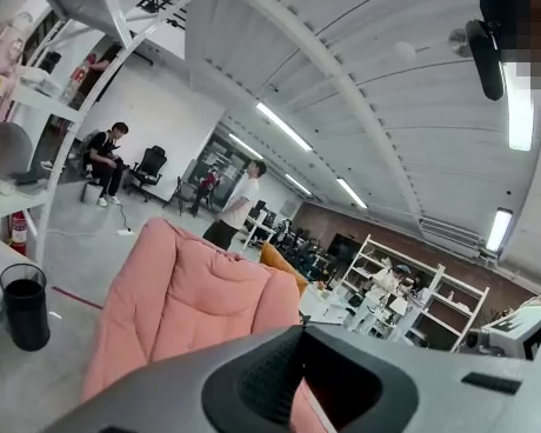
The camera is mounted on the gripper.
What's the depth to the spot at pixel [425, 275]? It's about 2.70 m away.
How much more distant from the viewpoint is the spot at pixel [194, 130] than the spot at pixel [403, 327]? The spot at pixel [194, 130] is 1.78 m farther back.
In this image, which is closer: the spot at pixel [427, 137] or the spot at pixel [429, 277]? That's the spot at pixel [427, 137].
